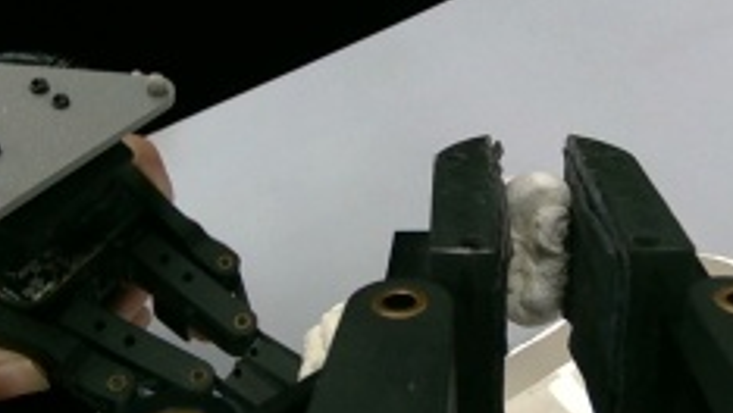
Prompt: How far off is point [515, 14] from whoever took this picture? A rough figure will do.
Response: 0.49 meters.

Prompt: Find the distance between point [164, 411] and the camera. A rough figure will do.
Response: 0.06 meters.

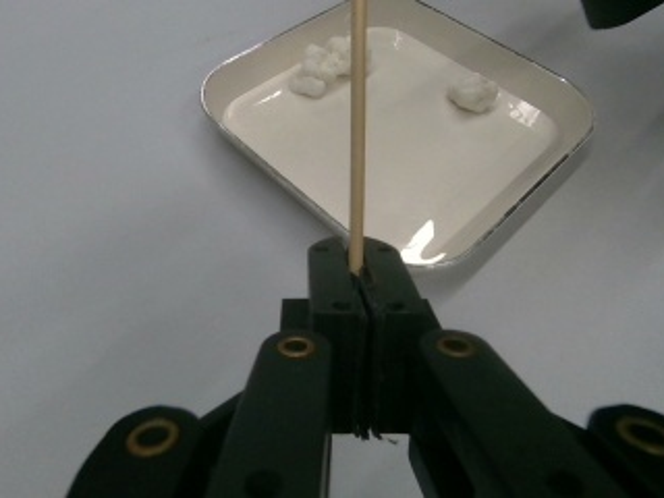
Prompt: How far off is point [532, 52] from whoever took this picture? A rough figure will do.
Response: 0.28 meters.

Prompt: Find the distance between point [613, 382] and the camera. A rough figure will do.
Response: 0.17 meters.

